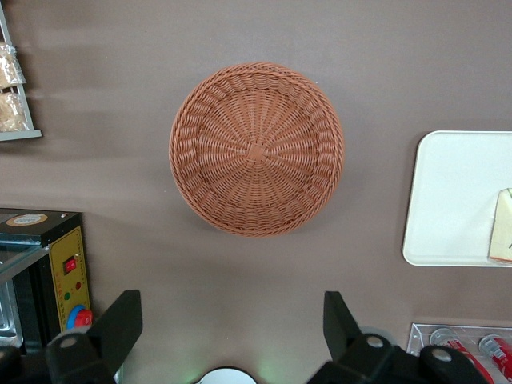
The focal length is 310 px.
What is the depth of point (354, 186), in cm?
58.7
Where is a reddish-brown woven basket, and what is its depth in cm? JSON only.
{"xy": [257, 146], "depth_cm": 55.4}
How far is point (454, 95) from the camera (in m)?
0.538
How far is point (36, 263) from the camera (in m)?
0.500
